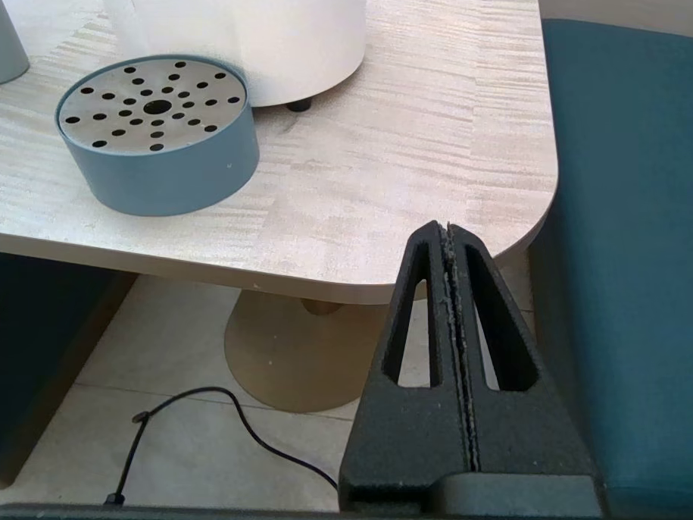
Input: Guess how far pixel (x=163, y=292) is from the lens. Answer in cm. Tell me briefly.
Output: The estimated depth of pixel (x=163, y=292) from the camera is 118.4 cm.
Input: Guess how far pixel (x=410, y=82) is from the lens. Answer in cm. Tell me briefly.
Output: The estimated depth of pixel (x=410, y=82) from the camera is 41.7 cm.
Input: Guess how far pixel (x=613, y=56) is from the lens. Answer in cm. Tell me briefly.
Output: The estimated depth of pixel (x=613, y=56) from the camera is 103.5 cm.
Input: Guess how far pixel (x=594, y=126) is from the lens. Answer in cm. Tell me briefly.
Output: The estimated depth of pixel (x=594, y=126) from the camera is 86.9 cm.
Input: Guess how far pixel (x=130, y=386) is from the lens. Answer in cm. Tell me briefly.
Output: The estimated depth of pixel (x=130, y=386) from the camera is 102.7 cm.
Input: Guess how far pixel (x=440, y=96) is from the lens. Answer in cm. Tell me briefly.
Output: The estimated depth of pixel (x=440, y=96) from the camera is 39.7 cm.
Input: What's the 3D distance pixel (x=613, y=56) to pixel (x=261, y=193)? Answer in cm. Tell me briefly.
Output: Pixel (x=261, y=193) lies at a distance from pixel (x=613, y=56) of about 103.8 cm.
